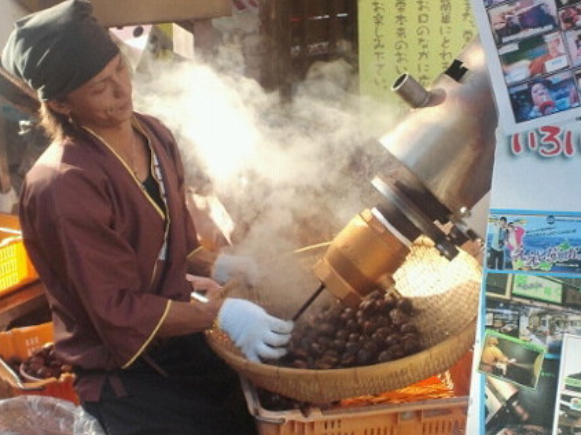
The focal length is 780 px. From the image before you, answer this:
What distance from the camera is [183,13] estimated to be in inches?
142

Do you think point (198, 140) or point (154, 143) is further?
point (198, 140)

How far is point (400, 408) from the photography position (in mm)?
3346

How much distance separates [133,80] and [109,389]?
237 centimetres

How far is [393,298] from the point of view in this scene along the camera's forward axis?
4.05 m

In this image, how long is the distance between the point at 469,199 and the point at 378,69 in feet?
8.53

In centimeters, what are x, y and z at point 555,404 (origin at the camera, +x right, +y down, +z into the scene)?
(77, 54, 224)

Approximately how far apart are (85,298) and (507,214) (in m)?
1.77

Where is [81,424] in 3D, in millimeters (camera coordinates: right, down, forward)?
(-935, 930, 3542)

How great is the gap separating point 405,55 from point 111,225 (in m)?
2.80

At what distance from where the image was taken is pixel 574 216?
220cm

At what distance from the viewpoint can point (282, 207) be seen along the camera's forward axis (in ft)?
16.6

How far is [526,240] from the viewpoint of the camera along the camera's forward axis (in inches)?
88.4

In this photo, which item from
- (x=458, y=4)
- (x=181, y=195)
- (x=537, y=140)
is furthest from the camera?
(x=458, y=4)

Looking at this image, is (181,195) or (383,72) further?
(383,72)

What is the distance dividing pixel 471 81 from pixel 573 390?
1191 mm

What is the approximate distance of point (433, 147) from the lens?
287 centimetres

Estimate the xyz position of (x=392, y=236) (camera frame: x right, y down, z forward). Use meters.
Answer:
(0.42, 0.08, 3.21)

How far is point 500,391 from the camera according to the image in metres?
2.34

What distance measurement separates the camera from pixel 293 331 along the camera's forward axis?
3.87 metres

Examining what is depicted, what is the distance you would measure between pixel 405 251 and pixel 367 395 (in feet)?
2.13

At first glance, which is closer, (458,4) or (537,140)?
(537,140)

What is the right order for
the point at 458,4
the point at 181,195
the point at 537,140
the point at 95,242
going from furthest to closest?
the point at 458,4 > the point at 181,195 > the point at 95,242 > the point at 537,140
